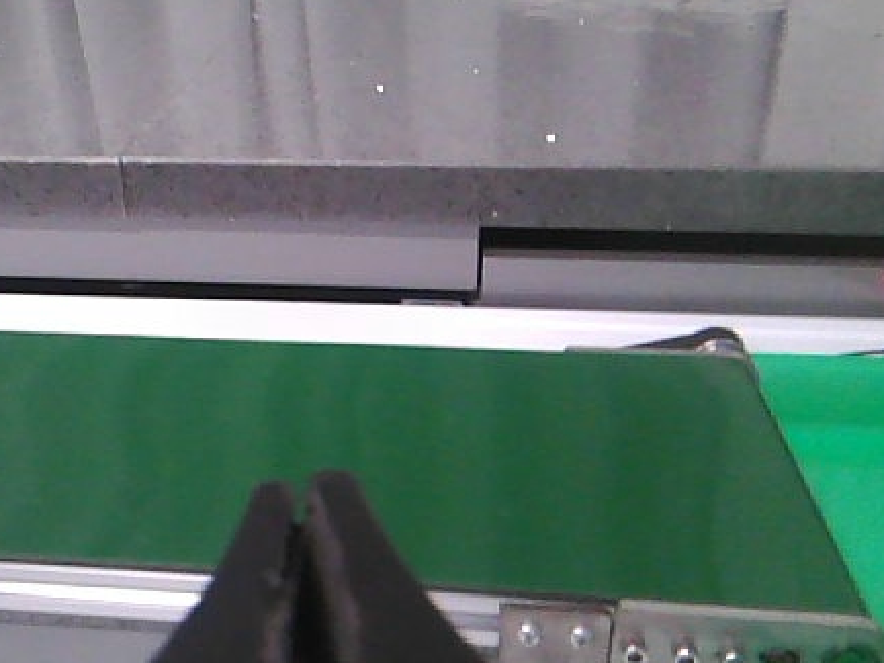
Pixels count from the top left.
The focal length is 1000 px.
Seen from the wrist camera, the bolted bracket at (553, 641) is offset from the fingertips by 0.078 m right.
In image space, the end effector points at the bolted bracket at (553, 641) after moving down.
